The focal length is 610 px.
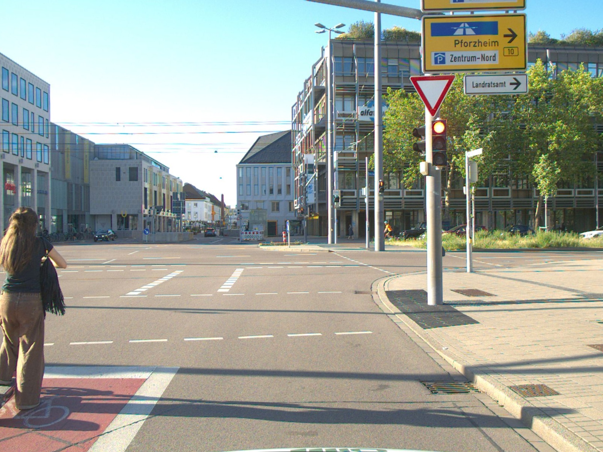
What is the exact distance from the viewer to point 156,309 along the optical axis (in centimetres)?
1071

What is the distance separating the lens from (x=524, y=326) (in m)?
8.61

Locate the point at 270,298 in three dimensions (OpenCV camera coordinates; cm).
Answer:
(-62, 139, 1224)

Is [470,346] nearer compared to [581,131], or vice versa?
[470,346]

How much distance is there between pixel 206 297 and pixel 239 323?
3364 mm

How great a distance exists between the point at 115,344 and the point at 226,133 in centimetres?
3024

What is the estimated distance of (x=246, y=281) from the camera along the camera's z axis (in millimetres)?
15816

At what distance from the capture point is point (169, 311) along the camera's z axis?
34.2 ft

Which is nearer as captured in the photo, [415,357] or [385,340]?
[415,357]

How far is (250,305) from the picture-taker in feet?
37.1

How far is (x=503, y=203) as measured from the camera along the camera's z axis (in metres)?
68.3

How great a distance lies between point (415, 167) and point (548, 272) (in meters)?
50.0

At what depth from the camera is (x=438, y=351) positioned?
24.0 ft

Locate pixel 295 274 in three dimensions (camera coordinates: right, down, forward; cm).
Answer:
(-18, 137, 1816)

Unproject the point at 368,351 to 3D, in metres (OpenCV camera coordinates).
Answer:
(0.81, 1.45, 7.39)

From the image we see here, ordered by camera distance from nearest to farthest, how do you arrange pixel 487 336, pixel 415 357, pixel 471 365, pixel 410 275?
pixel 471 365 → pixel 415 357 → pixel 487 336 → pixel 410 275

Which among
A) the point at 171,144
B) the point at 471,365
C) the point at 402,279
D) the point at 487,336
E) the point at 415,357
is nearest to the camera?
the point at 471,365

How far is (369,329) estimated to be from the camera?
28.9 feet

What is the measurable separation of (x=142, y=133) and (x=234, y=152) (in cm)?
554

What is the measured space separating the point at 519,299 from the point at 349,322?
4139 mm

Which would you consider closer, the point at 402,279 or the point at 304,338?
the point at 304,338

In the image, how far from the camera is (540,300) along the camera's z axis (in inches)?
446

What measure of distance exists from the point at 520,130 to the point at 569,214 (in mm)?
23320
